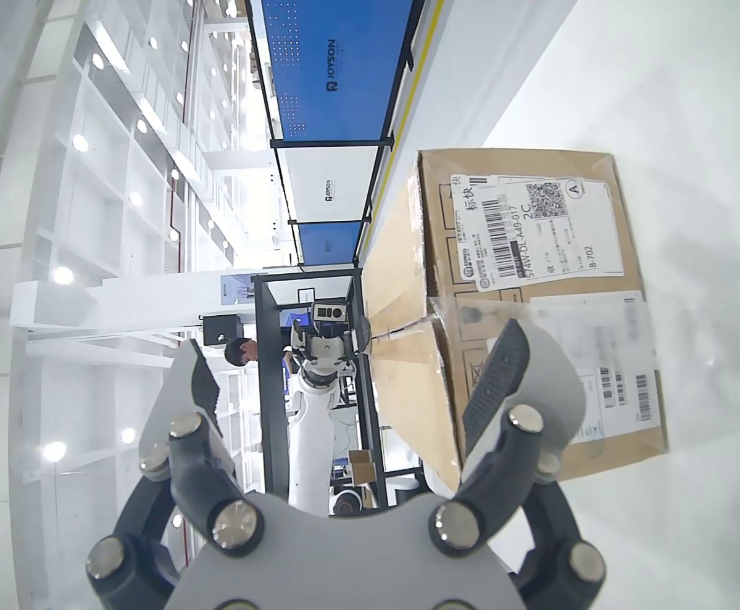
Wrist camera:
Check which of the box near (529, 279) and the surface at (478, 472) is farther from the camera. Tell me briefly.
Farther: the box near (529, 279)

What is the depth value of the surface at (113, 285)? A rough figure will do. Tell me briefly.
Estimated at 137 inches.

the surface at (270, 300) vs the surface at (506, 445), which is further away
Tell me briefly.
That's the surface at (270, 300).

Which object lies further away from the lens, the surface at (680, 529) or the surface at (91, 204)? Tell me briefly.
Probably the surface at (91, 204).

what depth is the surface at (468, 366) at
A rough figure will do. Tell me briefly.
Estimated at 8 inches.

